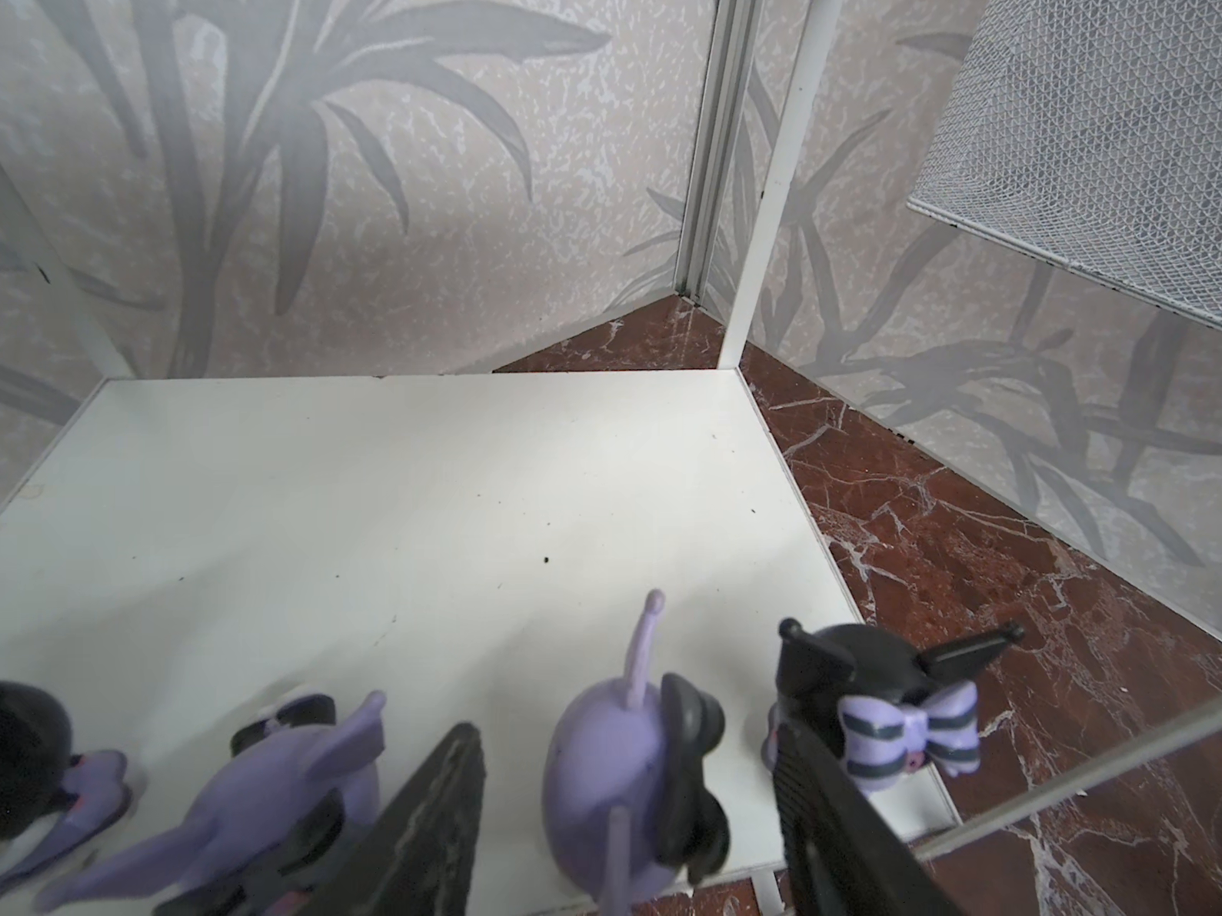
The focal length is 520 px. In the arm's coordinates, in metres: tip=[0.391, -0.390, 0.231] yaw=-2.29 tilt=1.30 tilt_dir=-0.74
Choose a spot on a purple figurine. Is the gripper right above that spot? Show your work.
Purple figurine: at (605, 769)
Going straight down, the gripper lands at: (625, 752)
Gap right in the picture ≈ -0.003 m
Gap up in the picture ≈ -0.003 m
Picture right, in the arm's axes = (cos(yaw), sin(yaw)) = (cos(-2.29), sin(-2.29)) = (-0.659, -0.752)
Picture up, in the arm's axes = (-sin(yaw), cos(yaw)) = (0.752, -0.659)
Move = gap right · picture right + gap up · picture up = -0.003 · (-0.659, -0.752) + (-0.003) · (0.752, -0.659) = (0.000, 0.004) m
Goal = tip + move = (0.391, -0.390) + (0.000, 0.004) = (0.391, -0.386) m
Length of the move = √(0.000² + 0.004²) = 0.004 m
Lined up (within 0.02 m)? 0.004 < 0.02, so yes
